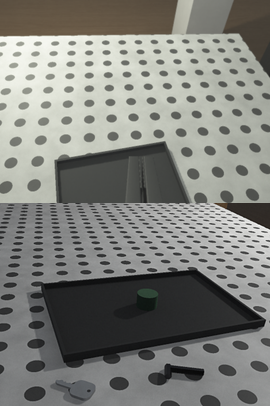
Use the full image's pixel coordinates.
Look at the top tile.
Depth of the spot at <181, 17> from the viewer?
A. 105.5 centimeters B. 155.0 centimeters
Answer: B
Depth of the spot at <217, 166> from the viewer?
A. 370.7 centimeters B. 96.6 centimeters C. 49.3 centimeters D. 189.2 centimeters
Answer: C
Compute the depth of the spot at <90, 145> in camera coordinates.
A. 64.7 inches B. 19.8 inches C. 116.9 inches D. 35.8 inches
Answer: B
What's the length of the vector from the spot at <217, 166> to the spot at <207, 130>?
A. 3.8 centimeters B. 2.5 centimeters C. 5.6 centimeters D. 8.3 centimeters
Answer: D
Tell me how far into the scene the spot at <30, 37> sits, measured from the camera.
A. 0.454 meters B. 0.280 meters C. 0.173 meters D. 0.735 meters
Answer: D
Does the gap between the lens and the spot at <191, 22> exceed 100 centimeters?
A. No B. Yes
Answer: B
